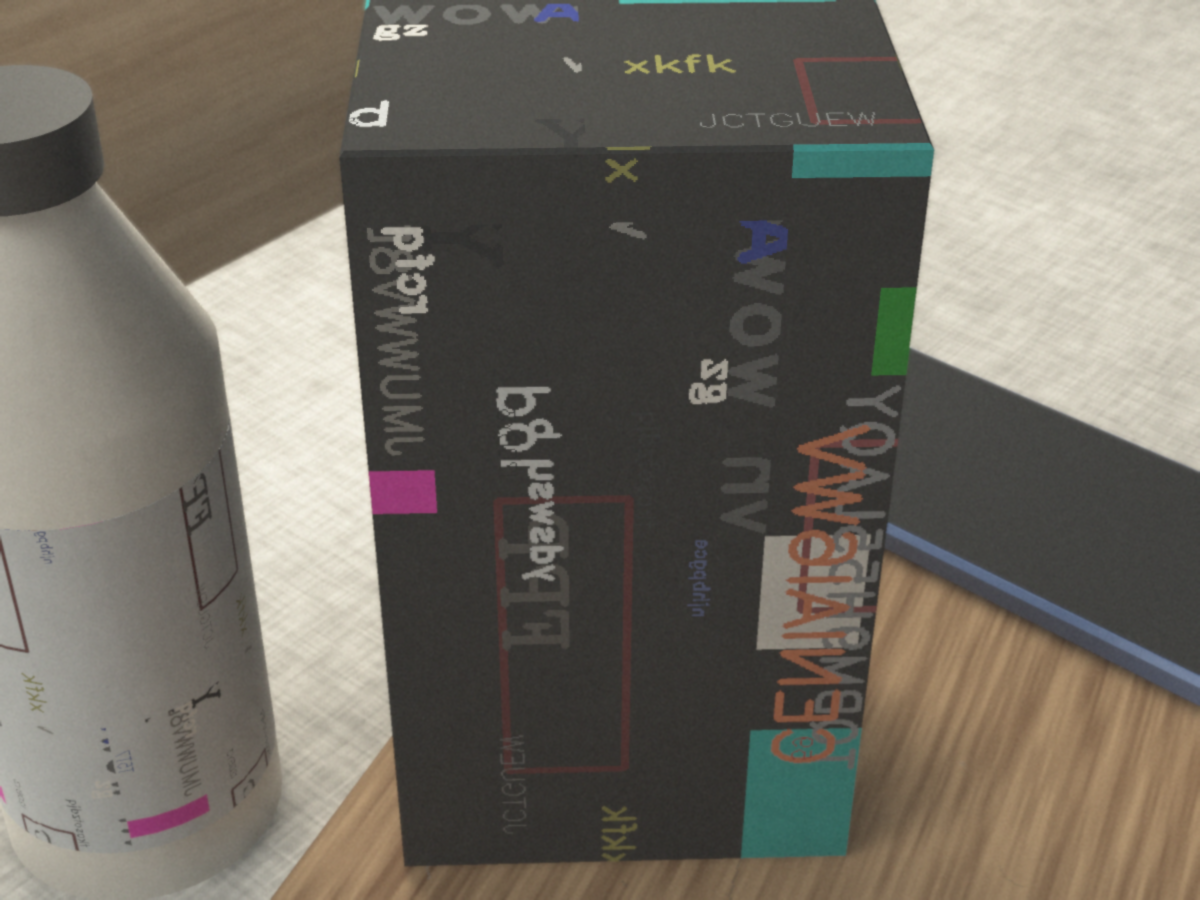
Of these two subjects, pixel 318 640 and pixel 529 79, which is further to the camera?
pixel 318 640

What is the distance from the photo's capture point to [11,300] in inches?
11.94

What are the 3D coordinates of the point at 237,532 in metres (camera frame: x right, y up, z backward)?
(-0.070, -0.016, -0.352)

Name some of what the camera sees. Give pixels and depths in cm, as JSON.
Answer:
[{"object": "box", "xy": [630, 412], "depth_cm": 31.2}]

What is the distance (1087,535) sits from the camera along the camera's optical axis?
17.97 inches

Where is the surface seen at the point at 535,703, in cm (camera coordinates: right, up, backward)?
(-1.3, -4.9, -35.3)

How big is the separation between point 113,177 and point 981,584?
13.46 inches

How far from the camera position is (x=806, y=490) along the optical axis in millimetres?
323

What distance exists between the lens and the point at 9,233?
0.988 ft

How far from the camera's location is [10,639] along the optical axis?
1.098 feet

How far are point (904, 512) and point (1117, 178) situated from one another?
0.225m

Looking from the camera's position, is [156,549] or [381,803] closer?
[156,549]

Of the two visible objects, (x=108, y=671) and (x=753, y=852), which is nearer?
(x=108, y=671)

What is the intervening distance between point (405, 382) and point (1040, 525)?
8.37 inches

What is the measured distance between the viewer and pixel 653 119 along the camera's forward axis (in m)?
0.290

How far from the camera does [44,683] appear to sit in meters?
0.340

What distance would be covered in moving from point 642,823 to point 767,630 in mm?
58

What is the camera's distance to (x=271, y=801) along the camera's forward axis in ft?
1.289
